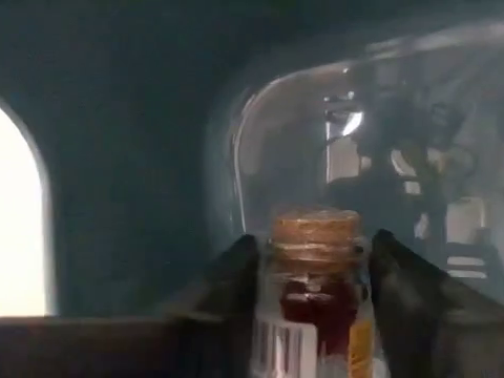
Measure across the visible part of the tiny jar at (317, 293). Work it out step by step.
Physical size: about 2.9 cm
Endpoints: (258, 293), (370, 293)
Size in the image = 370 - 258 = 112 px
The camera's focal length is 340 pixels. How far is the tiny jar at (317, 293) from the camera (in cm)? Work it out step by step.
Distance = focal length * physical size / size in the image = 340 * 2.9 / 112 = 8.8 cm
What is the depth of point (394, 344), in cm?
7.8
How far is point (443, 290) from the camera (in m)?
0.07
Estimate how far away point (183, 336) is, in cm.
4.2
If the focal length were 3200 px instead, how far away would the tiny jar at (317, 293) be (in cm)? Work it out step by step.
Distance = focal length * physical size / size in the image = 3200 * 2.9 / 112 = 82.9 cm
